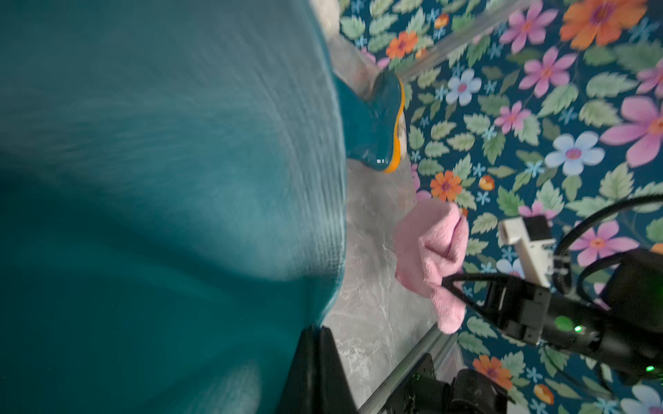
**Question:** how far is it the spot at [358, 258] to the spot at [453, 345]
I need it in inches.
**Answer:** Approx. 18.3 inches

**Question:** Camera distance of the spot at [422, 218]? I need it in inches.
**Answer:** Approx. 14.6 inches

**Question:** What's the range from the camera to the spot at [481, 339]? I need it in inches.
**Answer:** Approx. 25.2 inches

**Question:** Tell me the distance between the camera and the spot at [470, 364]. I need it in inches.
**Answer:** Approx. 26.1 inches

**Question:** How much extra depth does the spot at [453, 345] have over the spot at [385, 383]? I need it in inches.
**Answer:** Approx. 9.2 inches

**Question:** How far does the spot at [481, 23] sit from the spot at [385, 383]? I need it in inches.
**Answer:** Approx. 32.6 inches

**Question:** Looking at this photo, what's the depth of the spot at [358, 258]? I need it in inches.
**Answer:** Approx. 16.9 inches

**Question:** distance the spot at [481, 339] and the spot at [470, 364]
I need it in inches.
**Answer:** Approx. 3.3 inches

